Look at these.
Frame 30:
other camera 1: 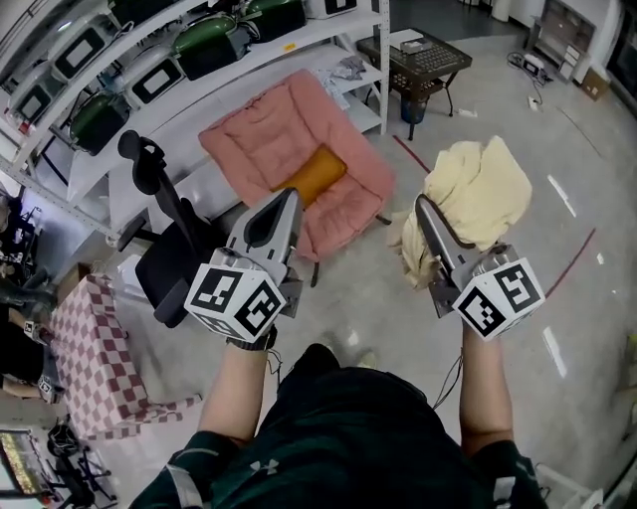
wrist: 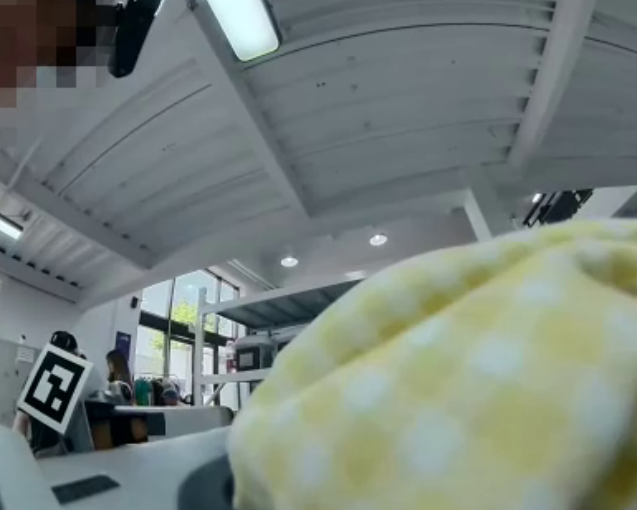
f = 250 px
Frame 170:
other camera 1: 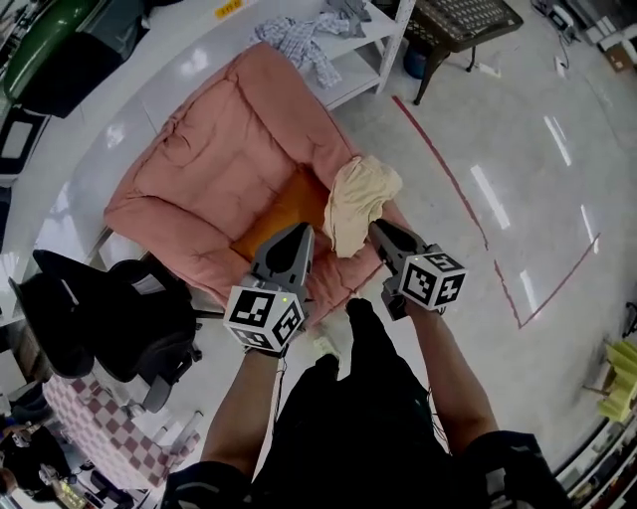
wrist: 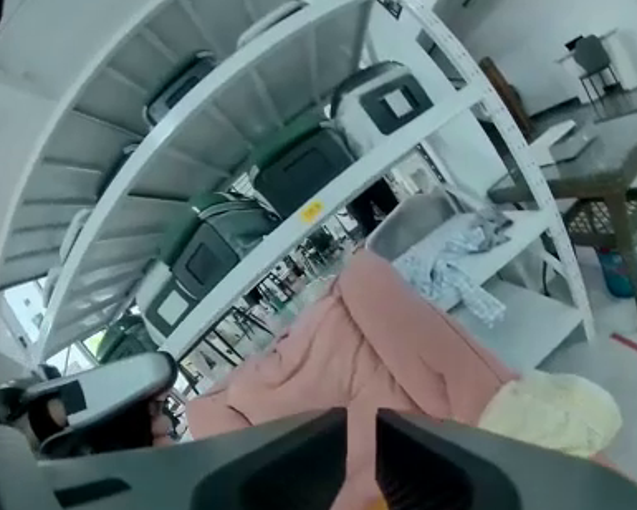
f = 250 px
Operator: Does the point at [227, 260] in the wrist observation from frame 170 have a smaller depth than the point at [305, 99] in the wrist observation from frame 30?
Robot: yes
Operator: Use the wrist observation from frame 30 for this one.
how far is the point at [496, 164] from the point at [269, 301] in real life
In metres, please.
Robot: 2.3
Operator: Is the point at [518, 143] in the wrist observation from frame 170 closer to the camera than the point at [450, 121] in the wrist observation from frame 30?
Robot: yes
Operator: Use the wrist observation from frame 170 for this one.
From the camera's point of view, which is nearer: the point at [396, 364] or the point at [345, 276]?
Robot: point at [396, 364]
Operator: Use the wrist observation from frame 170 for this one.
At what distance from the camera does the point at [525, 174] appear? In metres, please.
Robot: 0.6
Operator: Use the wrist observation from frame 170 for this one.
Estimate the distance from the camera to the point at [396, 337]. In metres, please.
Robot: 0.4
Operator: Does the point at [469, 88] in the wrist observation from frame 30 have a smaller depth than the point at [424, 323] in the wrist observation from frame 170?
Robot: no
